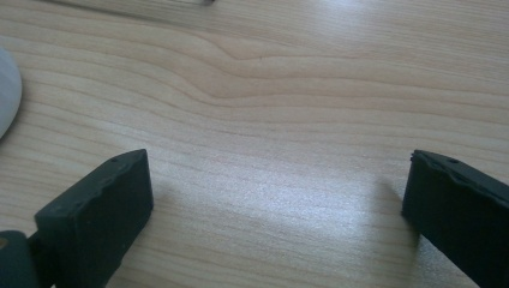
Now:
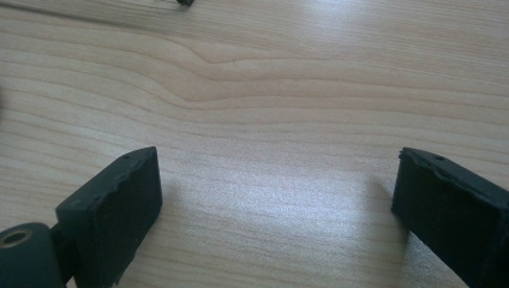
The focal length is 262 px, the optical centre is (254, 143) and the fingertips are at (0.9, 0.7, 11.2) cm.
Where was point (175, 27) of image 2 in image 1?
[200, 21]
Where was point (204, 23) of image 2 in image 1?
[229, 18]
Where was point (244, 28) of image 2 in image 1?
[270, 24]
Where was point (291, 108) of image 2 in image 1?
[320, 108]
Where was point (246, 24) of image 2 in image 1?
[272, 20]
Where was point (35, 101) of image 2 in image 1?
[60, 94]
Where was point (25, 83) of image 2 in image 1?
[50, 76]
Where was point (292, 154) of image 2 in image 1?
[322, 155]
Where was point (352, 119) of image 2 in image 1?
[380, 120]
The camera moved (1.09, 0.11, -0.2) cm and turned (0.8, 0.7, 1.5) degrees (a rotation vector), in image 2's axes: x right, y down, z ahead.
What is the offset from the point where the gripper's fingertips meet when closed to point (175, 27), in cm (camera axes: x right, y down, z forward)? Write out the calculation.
Same point in image 1: (200, 21)
Lens distortion: small
Corrected for the turn = (200, 21) rotated by (-0.8, -0.7, -1.5) degrees = (194, 27)
Shift in x = 194 − 175 = 19 px
Pixels from centre = 194 − 254 = -60 px
Depth = (focal length × move right − pixels from centre × move ahead) / shift = (262 × 1.09 − (-60) × (-0.2)) / 19 = (285.58 − 12) / 19 = 273.58 / 19 = 14.4 cm
Right of the camera = (x − centre x) × depth / focal length = (175 − 254) × 14.4 / 262 = -4.3 cm
Down from the camera = (y − centre y) × depth / focal length = (27 − 143) × 14.4 / 262 = -6.4 cm
From the fingertips = (right, down, depth) − fingertips = (-4.3, -6.4, 14.4) − (0.9, 0.7, 11.2) = (-5.2, -7.1, 3.2) cm
Would the fingertips close on that exact spot? no
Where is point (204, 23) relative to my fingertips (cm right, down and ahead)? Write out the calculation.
Same point in image 1: (229, 18)
Lens distortion: small
Corrected for the turn = (229, 18) rotated by (-0.8, -0.7, -1.5) degrees = (223, 23)
Shift in x = 223 − 204 = 19 px
Pixels from centre = 223 − 254 = -31 px
Depth = (focal length × move right − pixels from centre × move ahead) / shift = (262 × 1.09 − (-31) × (-0.2)) / 19 = (285.58 − 6.2) / 19 = 279.38 / 19 = 14.7 cm
Right of the camera = (x − centre x) × depth / focal length = (204 − 254) × 14.7 / 262 = -2.8 cm
Down from the camera = (y − centre y) × depth / focal length = (23 − 143) × 14.7 / 262 = -6.7 cm
From the fingertips = (right, down, depth) − fingertips = (-2.8, -6.7, 14.7) − (0.9, 0.7, 11.2) = (-3.7, -7.4, 3.5) cm
Would the fingertips close on that exact spot? no
